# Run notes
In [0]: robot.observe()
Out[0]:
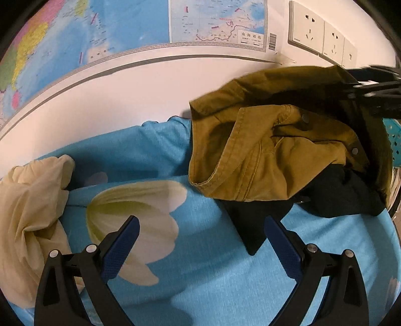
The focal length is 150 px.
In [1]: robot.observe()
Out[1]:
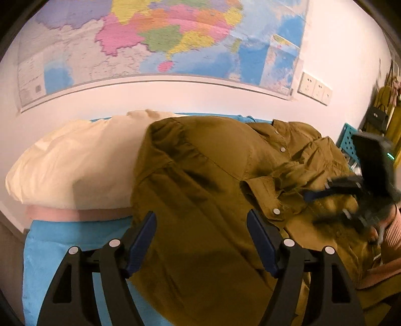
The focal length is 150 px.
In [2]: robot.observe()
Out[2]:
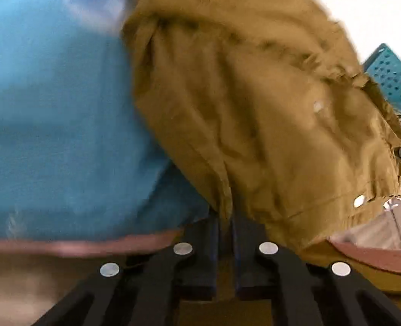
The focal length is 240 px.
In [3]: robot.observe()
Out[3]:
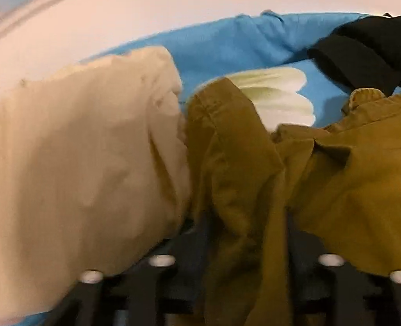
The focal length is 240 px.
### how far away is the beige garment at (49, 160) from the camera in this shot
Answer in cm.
11.7 centimeters

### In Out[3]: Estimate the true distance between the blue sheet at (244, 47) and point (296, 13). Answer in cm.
9.8 centimeters

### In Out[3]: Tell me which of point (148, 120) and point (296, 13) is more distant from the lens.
point (296, 13)

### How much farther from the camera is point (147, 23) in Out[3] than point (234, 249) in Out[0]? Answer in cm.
11.4 centimeters

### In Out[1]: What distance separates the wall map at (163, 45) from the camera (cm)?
27.1 centimeters

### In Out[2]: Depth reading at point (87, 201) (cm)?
11.7 centimeters

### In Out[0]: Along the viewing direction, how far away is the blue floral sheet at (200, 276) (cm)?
11.4 centimeters

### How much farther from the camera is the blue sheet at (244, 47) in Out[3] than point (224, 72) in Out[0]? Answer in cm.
10.9 centimeters

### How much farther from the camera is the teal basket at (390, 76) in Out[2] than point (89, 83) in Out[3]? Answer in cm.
51.5 centimeters

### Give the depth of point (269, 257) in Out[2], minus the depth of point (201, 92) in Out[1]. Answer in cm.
-31.3 centimeters

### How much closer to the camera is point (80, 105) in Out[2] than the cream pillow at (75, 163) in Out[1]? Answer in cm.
4.0 centimeters

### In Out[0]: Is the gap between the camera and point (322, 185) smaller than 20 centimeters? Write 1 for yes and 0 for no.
1

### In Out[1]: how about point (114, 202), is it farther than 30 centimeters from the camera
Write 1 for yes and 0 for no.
0

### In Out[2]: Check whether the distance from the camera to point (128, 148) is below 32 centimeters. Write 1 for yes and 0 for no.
1

